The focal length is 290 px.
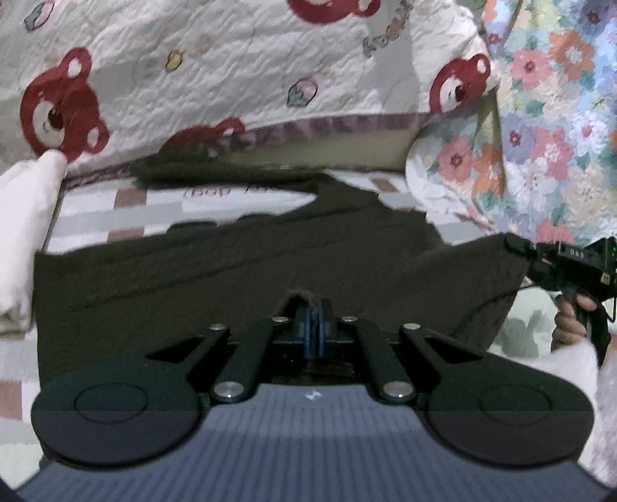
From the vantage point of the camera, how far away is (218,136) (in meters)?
0.582

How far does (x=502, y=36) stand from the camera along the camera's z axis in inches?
22.85

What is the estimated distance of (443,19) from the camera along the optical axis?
53.3 centimetres

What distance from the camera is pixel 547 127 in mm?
585

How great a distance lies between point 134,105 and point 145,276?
35.1cm

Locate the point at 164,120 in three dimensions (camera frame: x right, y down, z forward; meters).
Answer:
(-0.296, -0.249, 0.506)

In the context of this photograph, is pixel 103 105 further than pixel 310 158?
No

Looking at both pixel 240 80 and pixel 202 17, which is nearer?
pixel 202 17

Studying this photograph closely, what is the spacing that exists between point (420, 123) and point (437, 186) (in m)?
0.198

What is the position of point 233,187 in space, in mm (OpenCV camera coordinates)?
(-158, -114, 585)

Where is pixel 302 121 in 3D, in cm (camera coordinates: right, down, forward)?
(-1.6, -27.4, 62.7)

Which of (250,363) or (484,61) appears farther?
(484,61)

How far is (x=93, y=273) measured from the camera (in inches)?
13.41

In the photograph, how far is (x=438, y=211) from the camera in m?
0.723

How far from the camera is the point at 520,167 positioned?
2.217ft

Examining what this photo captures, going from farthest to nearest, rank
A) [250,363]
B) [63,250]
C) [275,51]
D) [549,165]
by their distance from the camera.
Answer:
[549,165] → [275,51] → [63,250] → [250,363]

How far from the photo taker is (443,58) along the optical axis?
590mm

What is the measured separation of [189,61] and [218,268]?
39.8 cm

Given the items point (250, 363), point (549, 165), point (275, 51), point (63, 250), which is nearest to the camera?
point (250, 363)

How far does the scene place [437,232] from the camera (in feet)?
1.923

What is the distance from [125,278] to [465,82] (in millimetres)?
886

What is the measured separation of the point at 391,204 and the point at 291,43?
43.5 cm

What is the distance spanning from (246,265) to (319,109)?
15.87 inches
